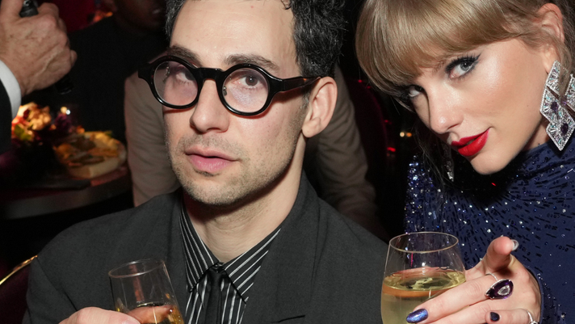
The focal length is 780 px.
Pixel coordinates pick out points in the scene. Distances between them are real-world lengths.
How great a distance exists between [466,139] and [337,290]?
0.41m

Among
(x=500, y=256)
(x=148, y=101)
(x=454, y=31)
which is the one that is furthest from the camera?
(x=148, y=101)

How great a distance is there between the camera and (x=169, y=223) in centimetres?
178

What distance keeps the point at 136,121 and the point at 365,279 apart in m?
2.03

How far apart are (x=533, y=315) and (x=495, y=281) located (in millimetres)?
96

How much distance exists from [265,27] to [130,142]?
6.41ft

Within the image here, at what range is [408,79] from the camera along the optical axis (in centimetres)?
156

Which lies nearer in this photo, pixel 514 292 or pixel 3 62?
pixel 514 292

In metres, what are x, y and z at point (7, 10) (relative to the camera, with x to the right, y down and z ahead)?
(-0.82, -0.44, 2.41)

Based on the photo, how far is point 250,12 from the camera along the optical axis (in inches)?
64.4

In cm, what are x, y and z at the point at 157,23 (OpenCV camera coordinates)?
(-75, -80, 467)

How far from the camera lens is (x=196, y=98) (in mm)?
1601

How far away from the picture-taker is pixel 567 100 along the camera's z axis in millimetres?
1553

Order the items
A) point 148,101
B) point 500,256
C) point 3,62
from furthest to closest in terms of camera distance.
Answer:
point 148,101, point 3,62, point 500,256

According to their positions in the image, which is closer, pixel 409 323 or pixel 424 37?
pixel 409 323

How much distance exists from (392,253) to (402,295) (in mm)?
68

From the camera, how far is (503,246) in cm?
101

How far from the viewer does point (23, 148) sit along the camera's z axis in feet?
12.2

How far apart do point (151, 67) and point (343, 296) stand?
620mm

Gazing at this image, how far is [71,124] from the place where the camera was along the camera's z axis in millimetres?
4133

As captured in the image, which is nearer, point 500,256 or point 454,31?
point 500,256

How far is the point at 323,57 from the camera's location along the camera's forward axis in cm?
175

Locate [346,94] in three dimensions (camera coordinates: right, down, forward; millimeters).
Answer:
(252, -286, 3328)
